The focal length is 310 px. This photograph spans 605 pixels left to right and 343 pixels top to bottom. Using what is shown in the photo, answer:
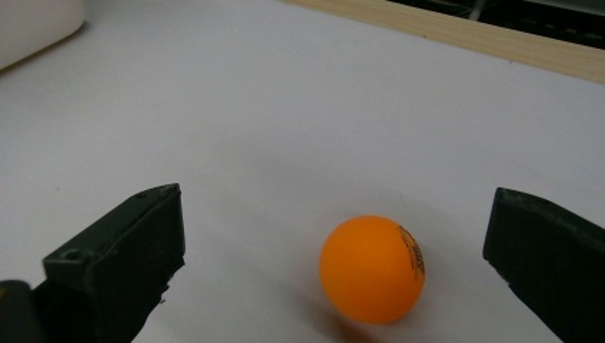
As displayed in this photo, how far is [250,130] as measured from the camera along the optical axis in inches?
7.61

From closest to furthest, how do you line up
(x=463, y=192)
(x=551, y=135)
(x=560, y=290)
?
1. (x=560, y=290)
2. (x=463, y=192)
3. (x=551, y=135)

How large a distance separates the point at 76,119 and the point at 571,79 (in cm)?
33.5

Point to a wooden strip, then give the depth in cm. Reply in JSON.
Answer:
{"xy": [457, 33], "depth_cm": 25.3}

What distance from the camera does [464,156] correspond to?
174mm

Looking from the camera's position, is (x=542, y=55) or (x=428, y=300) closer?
(x=428, y=300)

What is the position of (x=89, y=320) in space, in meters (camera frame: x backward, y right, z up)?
(-0.049, -0.034, -0.024)

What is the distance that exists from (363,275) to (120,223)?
0.264 ft

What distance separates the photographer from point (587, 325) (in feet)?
0.213

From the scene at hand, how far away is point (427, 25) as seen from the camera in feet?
0.866

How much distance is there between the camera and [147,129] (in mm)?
197

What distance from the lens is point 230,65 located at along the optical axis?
0.771ft

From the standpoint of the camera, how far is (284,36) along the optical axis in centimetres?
25.6

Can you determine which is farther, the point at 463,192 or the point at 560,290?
the point at 463,192

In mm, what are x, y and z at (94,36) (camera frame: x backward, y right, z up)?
(-267, -179, 117)

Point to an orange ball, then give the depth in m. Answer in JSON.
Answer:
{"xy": [371, 270], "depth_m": 0.109}

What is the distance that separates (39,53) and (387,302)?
31.7 centimetres

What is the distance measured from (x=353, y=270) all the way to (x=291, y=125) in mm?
108

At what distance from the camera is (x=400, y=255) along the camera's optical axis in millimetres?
109
